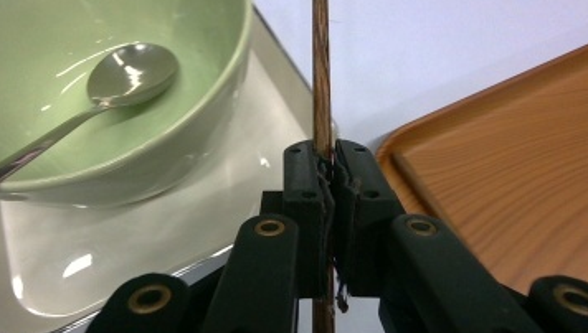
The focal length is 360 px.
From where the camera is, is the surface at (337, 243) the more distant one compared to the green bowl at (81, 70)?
no
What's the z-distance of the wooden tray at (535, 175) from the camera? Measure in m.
0.157 m or so.
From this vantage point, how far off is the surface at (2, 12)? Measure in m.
The camera is 0.139 m from the surface at (2, 12).
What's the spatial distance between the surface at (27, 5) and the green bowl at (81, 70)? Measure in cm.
Looks like 3.2 cm.
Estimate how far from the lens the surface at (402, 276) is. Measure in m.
It's roughly 0.067 m from the lens.
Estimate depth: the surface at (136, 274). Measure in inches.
I'd say 5.5 in.
